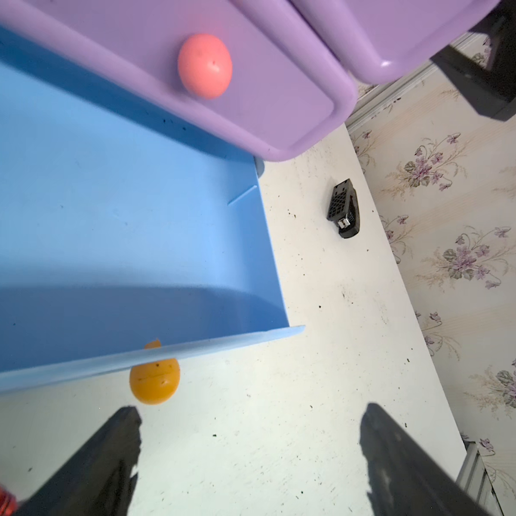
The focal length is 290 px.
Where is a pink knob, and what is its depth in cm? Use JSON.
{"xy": [203, 61], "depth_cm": 12.0}
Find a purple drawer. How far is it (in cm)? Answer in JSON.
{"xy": [289, 97], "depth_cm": 16.3}
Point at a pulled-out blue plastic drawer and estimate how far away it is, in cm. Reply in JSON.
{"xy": [51, 237], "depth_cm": 15.1}
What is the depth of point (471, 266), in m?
0.596
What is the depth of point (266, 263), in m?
0.218
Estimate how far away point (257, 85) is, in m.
0.153
